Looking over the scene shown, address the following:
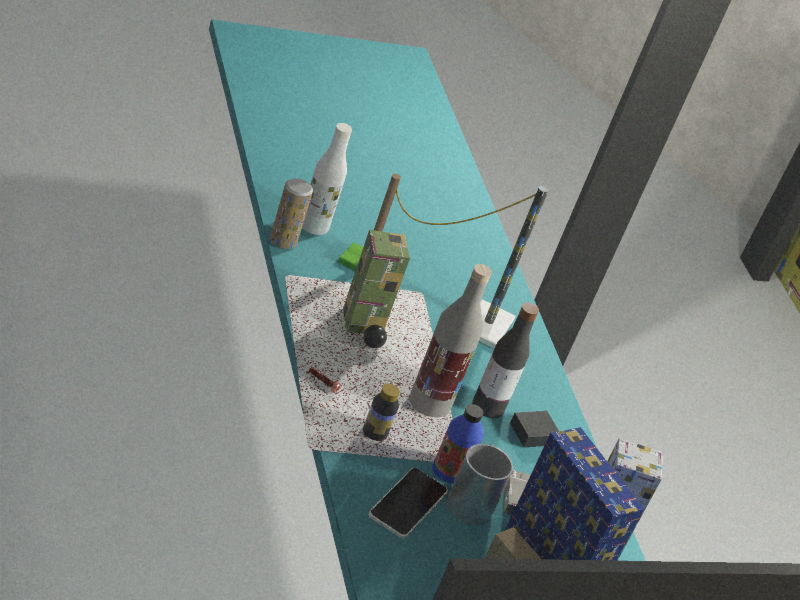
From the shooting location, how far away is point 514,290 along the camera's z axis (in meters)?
3.081

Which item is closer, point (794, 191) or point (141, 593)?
point (141, 593)

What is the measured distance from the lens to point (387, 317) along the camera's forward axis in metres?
2.826

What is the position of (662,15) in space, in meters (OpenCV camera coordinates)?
(0.610, -0.661, 3.657)

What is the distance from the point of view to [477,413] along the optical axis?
8.342 ft

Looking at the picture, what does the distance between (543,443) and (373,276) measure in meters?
0.416

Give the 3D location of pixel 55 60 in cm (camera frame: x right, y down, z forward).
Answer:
(-107.8, -75.0, 492.7)

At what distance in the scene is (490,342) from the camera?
9.554 feet

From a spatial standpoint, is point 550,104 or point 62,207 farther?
point 550,104

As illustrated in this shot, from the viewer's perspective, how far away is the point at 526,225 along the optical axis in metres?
2.811

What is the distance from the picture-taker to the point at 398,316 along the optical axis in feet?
9.557

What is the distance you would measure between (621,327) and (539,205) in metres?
1.949

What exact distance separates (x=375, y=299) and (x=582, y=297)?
1.500m

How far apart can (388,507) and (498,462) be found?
0.195m

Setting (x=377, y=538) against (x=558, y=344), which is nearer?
(x=377, y=538)

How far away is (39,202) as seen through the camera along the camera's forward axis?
4354mm

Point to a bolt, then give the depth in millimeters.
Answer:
(325, 379), 2699 millimeters

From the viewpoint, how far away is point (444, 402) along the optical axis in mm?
2704
